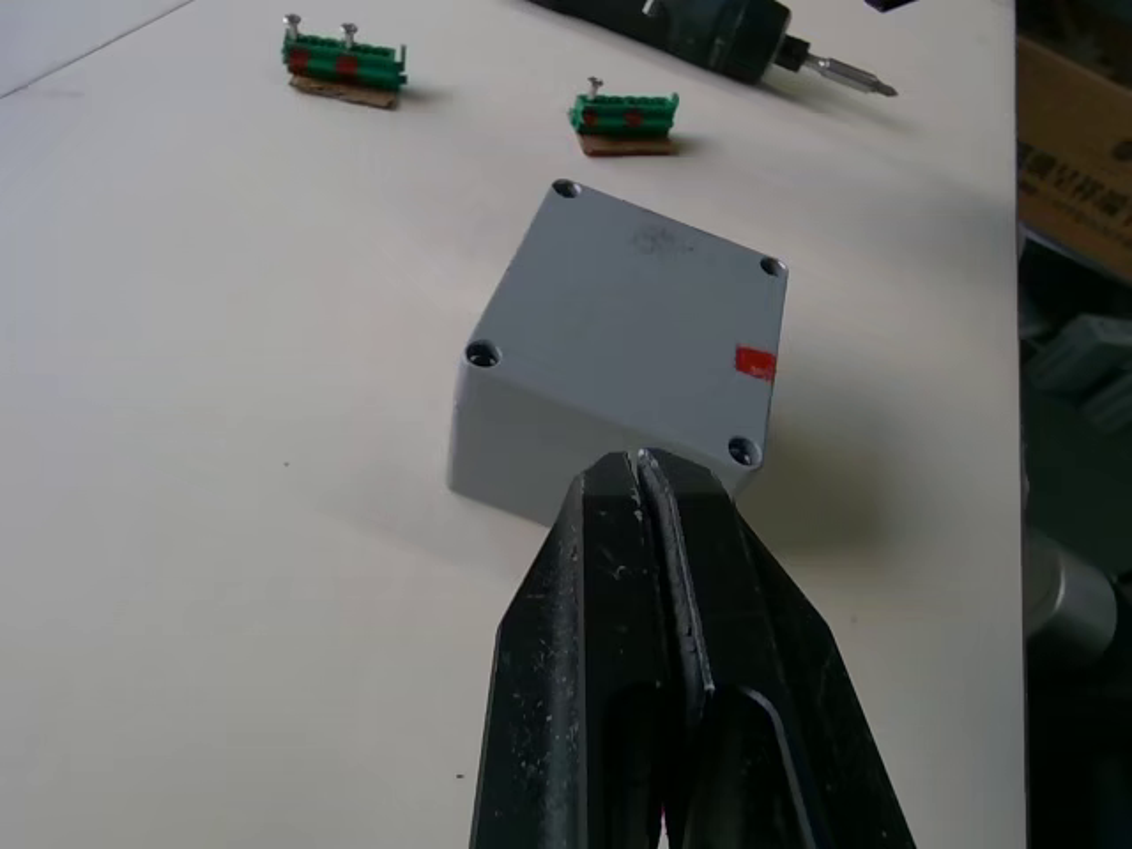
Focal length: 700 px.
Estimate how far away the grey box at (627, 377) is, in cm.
16.7
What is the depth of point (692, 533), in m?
0.071
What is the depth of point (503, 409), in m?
0.164
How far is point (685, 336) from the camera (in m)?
0.179
